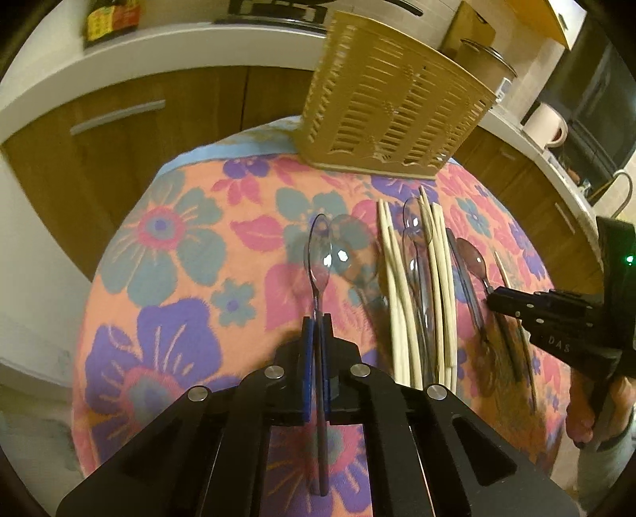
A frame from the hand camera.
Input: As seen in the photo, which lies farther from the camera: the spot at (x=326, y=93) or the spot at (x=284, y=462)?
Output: the spot at (x=326, y=93)
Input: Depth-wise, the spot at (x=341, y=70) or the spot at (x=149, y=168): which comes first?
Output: the spot at (x=341, y=70)
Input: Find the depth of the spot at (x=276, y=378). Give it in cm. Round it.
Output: approx. 7 cm
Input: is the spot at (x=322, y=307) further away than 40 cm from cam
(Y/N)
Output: N
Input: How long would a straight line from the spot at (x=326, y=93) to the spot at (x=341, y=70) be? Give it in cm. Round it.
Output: approx. 3 cm
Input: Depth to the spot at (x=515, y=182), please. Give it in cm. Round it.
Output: approx. 74 cm
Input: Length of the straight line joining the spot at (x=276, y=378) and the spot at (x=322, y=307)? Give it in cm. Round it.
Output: approx. 8 cm
